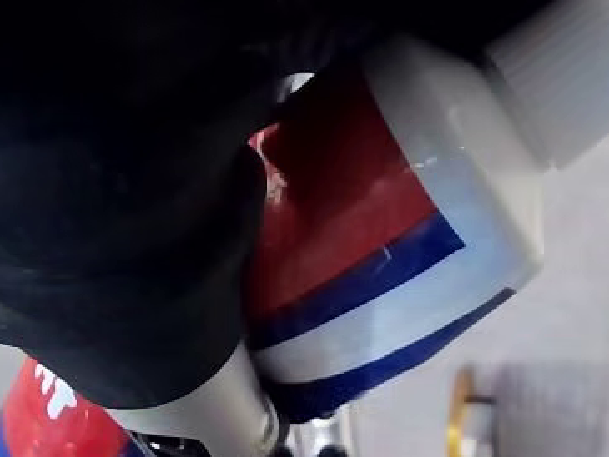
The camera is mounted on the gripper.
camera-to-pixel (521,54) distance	2.8 inches
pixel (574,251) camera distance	19.8 inches
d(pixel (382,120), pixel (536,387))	25.0 inches
